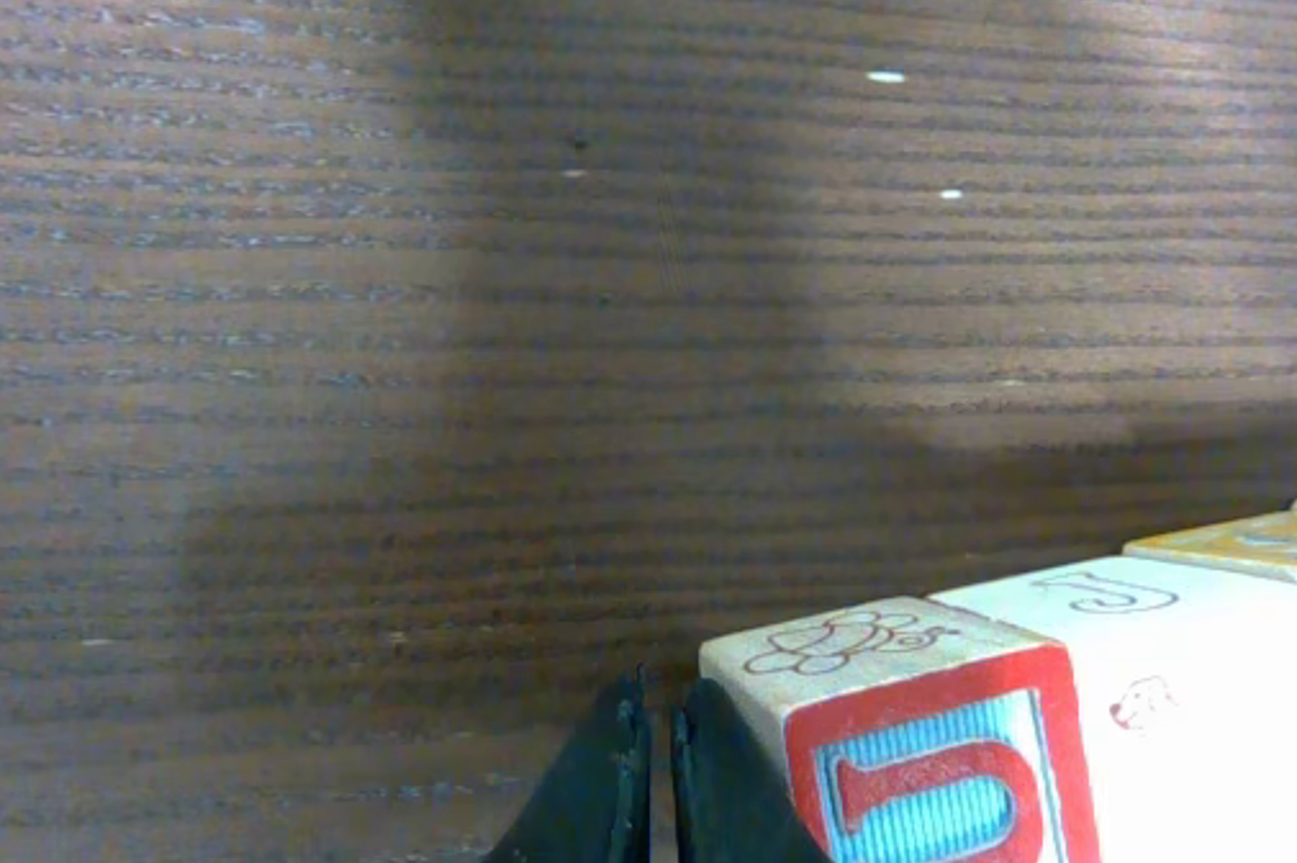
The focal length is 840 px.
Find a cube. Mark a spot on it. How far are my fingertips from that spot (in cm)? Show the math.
Where the fingertips would meet: at (654, 723), depth ≈ 9.5 cm
Cube: at (905, 697), depth ≈ 7.6 cm
Ahead = object depth − fingertip depth = 7.6 − 9.5 = -1.9 cm
Right of the fingertips ≈ 2.3 cm
Down from the fingertips ≈ -0.9 cm
Straight-line distance = √(ahead² + right² + down²) = √((-1.9)² + 2.3² + (-0.9)²) = 3.1 cm
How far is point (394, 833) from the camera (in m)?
0.094
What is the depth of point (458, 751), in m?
0.095
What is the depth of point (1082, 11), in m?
0.118
